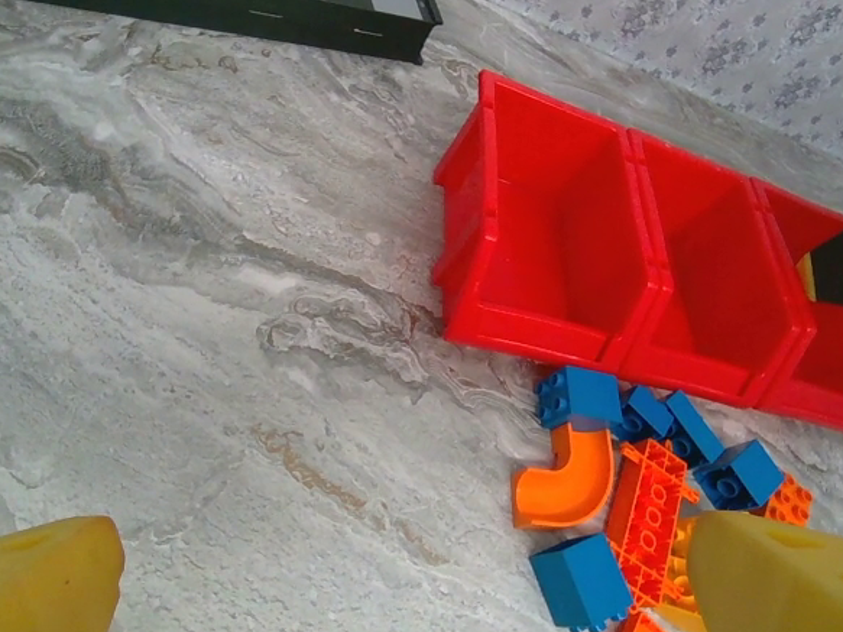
> Regarding the picture, is the blue brick at (582, 582) down or up from the blue cube at (739, 483)?
down
> Moving left or right — which one takes the gripper away from the blue cube at (739, 483)?
left
> Using the blue cube at (739, 483) as the anchor, say whether the blue brick at (582, 582) is right or left of it in the image.
left
